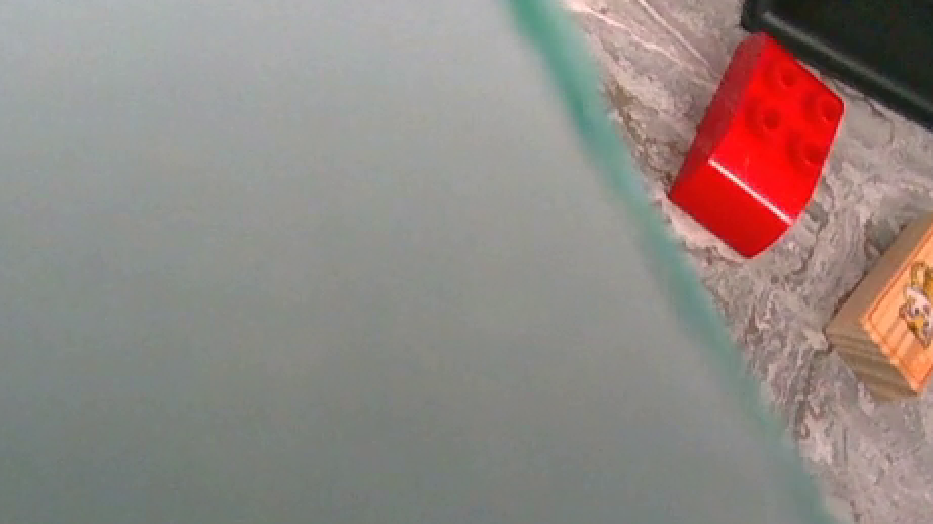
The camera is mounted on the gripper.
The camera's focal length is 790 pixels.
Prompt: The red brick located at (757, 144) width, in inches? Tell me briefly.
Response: The real width of the red brick located at (757, 144) is roughly 1.4 inches.

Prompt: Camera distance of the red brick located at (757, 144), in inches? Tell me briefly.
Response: From the viewpoint of this photo, the red brick located at (757, 144) is 8.5 inches away.

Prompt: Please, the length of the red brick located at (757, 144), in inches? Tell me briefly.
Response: Tip to tip, the red brick located at (757, 144) measures about 2.2 inches.

